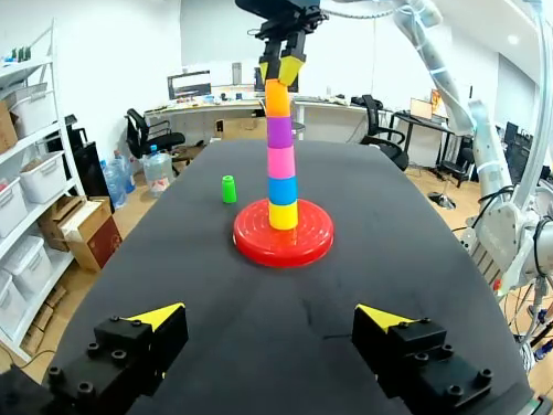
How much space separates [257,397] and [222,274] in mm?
185

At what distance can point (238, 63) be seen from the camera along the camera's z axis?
101.24 inches

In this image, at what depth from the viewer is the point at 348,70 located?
2433 millimetres

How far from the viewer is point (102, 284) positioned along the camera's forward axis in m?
0.28

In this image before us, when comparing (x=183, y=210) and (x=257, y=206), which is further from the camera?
(x=183, y=210)

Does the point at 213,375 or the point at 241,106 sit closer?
the point at 213,375

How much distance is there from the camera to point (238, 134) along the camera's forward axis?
168.0 cm

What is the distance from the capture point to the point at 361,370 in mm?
189

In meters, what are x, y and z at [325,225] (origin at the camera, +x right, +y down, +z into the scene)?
(0.080, 0.030, 0.377)

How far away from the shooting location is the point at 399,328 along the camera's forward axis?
2.57 inches

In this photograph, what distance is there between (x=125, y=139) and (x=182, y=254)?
244.6cm

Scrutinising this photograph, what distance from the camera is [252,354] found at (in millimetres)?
213

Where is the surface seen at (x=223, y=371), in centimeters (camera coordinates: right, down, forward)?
(-5.6, 16.9, 19.3)

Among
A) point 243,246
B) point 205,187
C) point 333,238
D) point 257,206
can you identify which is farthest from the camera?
point 205,187

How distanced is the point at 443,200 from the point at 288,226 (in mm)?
2451

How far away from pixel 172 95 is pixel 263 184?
7.718 ft

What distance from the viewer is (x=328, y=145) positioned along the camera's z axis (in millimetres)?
930

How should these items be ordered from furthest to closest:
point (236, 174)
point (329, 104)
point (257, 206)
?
point (329, 104) → point (236, 174) → point (257, 206)

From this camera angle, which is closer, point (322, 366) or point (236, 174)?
point (322, 366)

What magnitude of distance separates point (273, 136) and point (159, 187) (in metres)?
2.06

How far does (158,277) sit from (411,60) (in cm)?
339.6

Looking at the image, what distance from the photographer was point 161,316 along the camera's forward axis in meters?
0.08

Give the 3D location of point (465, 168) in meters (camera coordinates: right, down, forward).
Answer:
(2.516, -0.582, 2.331)
